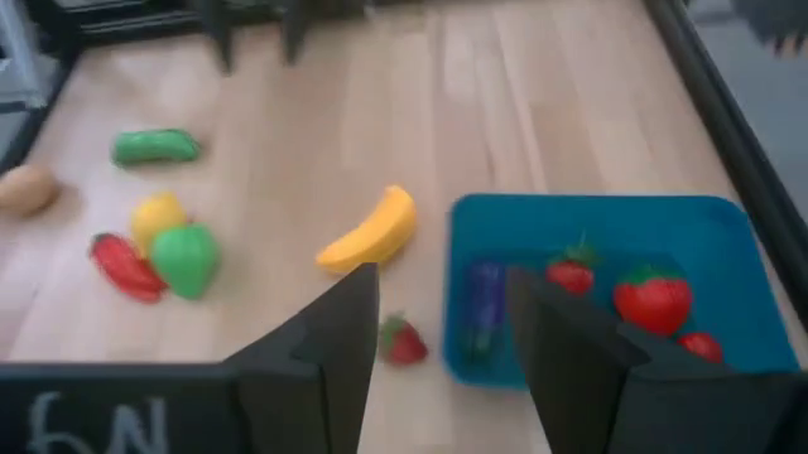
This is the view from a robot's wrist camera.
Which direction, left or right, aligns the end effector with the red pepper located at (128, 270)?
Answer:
left
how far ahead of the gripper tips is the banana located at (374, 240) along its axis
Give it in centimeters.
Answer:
20.2
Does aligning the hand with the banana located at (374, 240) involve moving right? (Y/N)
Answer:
N
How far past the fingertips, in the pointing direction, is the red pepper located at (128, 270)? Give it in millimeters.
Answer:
218
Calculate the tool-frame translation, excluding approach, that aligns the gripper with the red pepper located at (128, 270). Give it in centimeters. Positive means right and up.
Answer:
(-24.9, -10.4)
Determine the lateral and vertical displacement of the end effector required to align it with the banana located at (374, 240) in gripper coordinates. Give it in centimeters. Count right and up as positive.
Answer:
(-3.4, -6.9)
